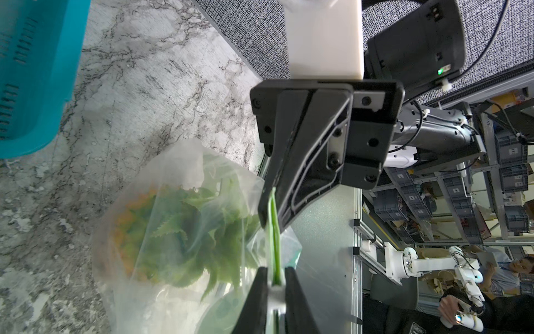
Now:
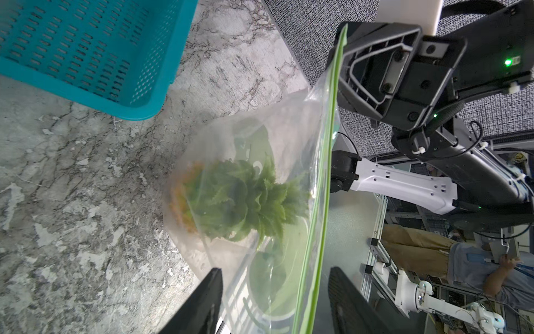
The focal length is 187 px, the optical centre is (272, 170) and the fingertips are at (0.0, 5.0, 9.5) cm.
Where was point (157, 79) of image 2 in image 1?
[42, 97]
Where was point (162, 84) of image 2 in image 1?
[51, 103]
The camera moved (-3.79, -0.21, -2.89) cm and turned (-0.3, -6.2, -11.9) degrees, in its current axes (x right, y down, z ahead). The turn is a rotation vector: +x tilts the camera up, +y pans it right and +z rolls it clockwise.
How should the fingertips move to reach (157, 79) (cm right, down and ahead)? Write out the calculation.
In image 1: (42, 97)
Lens distortion: small
Corrected for the turn = (42, 97) rotated by (0.3, 6.2, 11.9) degrees = (103, 65)
Shift in x = 103 - 157 = -54 px
Pixels from centre = 103 - 272 = -169 px
Depth = (focal length * move right - pixels from centre * move ahead) / shift = (187 * (-3.79) - (-169) * (-2.89)) / (-54) = (-708.73 - 488.41) / (-54) = -1197.14 / (-54) = 22.2 cm
Right of the camera: about -13.8 cm
Down from the camera: about -10.2 cm
From the fingertips = (right, down, depth) - fingertips = (-13.8, -10.2, 22.2) - (0.0, 5.0, 9.5) = (-13.8, -15.2, 12.7) cm
Between the fingers? no
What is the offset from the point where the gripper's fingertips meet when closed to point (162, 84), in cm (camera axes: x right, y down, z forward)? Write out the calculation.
In image 1: (51, 103)
Lens distortion: small
Corrected for the turn = (51, 103) rotated by (0.3, 6.2, 11.9) degrees = (110, 71)
Shift in x = 110 - 162 = -52 px
Pixels from centre = 110 - 272 = -162 px
Depth = (focal length * move right - pixels from centre * move ahead) / shift = (187 * (-3.79) - (-162) * (-2.89)) / (-52) = (-708.73 - 468.18) / (-52) = -1176.91 / (-52) = 22.6 cm
Right of the camera: about -13.4 cm
Down from the camera: about -9.8 cm
From the fingertips = (right, down, depth) - fingertips = (-13.4, -9.8, 22.6) - (0.0, 5.0, 9.5) = (-13.4, -14.8, 13.1) cm
Between the fingers? no
